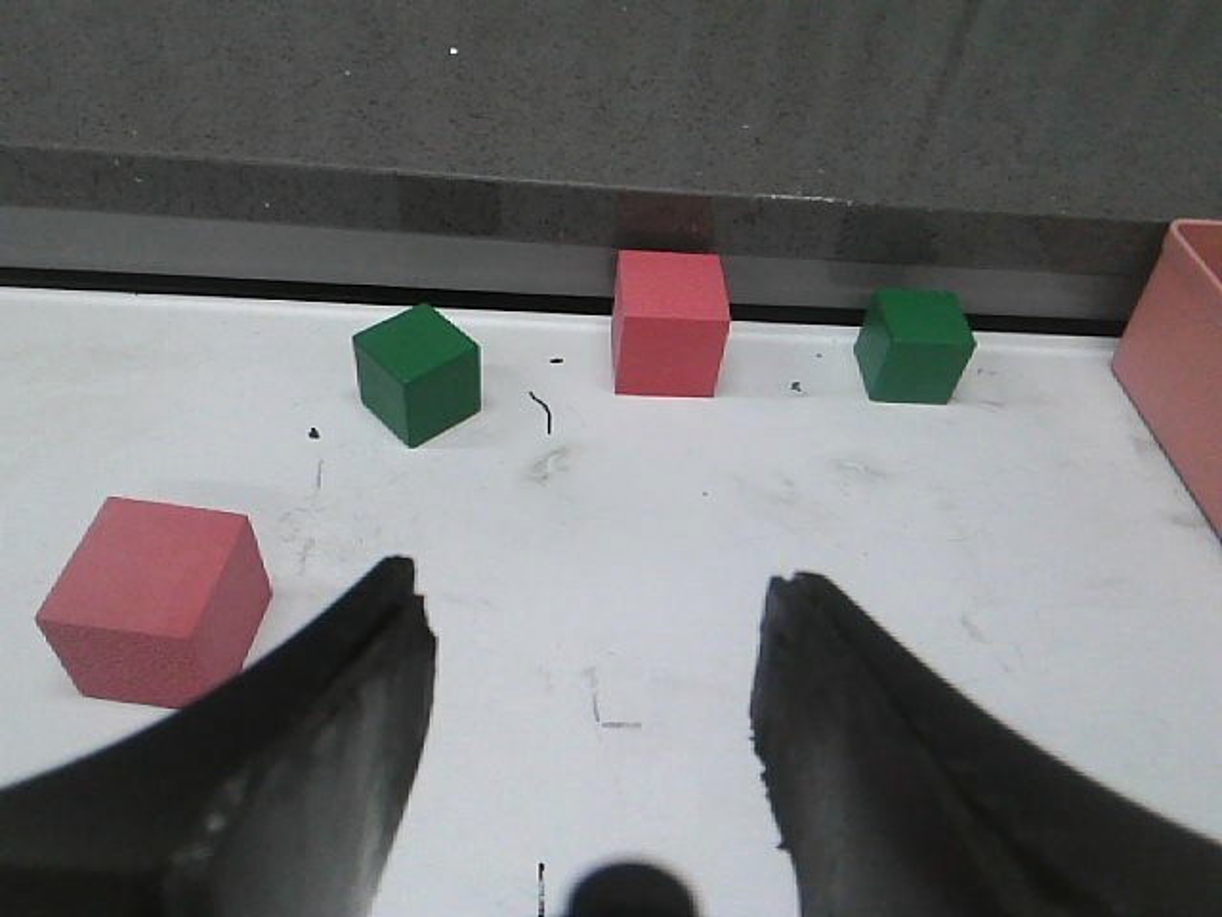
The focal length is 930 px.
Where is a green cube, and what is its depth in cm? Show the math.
Pixel: (415, 373)
Endpoints: (392, 318), (447, 429)
Apparent size = sqrt((447 - 392)**2 + (429 - 318)**2) = 124 px
Real size ~ 6.6 cm
Distance = focal length * real size / apparent size = 930 * 6.6 / 124 = 49.5 cm
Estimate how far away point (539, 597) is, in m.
0.444
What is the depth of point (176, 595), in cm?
36.2
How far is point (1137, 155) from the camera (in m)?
0.609
